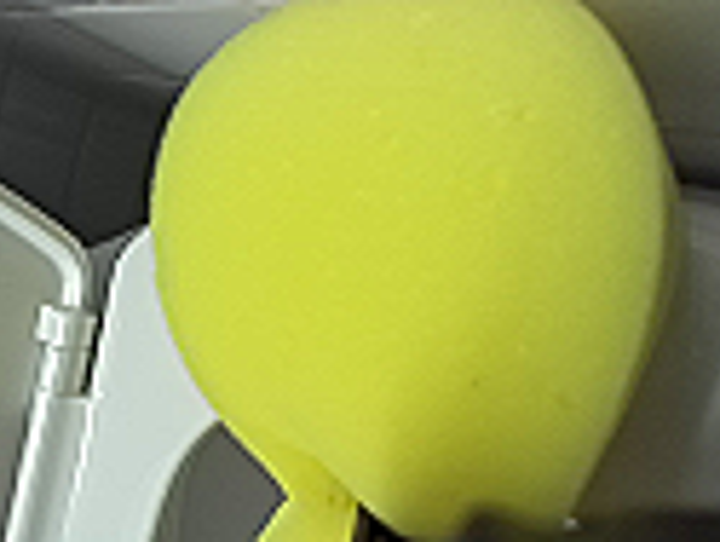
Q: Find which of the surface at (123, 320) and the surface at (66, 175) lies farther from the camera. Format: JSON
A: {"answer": "surface at (66, 175)"}
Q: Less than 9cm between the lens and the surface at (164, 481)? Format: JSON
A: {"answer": false}
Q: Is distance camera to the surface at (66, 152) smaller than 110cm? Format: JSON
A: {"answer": true}
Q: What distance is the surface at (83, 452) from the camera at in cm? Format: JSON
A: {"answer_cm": 24.7}
